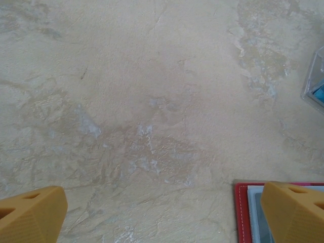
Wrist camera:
1. Camera-to-table at pixel (152, 101) range in cm? Answer in a sentence.
Judging by eye, the table at pixel (152, 101) is 20.2 centimetres from the camera.
2. Depth of the spot at pixel (70, 33) from the viewer in cm? Answer in a sentence.
The camera's distance to the spot at pixel (70, 33) comes out to 20.0 centimetres.
3. Give the depth of the spot at pixel (183, 192) relative to the camera. Give it in cm. Answer in a sentence.
Along the camera's viewing axis, the spot at pixel (183, 192) is 18.4 centimetres out.
4. I wonder if the spot at pixel (22, 81) is further away from the camera than the spot at pixel (172, 75). Return a boolean.
false
5. please estimate depth for the spot at pixel (104, 57)
Give it in cm. Answer in a sentence.
Along the camera's viewing axis, the spot at pixel (104, 57) is 20.2 centimetres out.
6. Which one is more in the foreground, the spot at pixel (110, 11) or the spot at pixel (99, 180)? Answer in a sentence.
Between the spot at pixel (99, 180) and the spot at pixel (110, 11), the nearer to the camera turns out to be the spot at pixel (99, 180).
7. Give the 3D distance separating the spot at pixel (22, 81) and the table at pixel (152, 101). Give it in cm. Answer in a sentence.
The actual distance between the spot at pixel (22, 81) and the table at pixel (152, 101) is close to 11.9 centimetres.
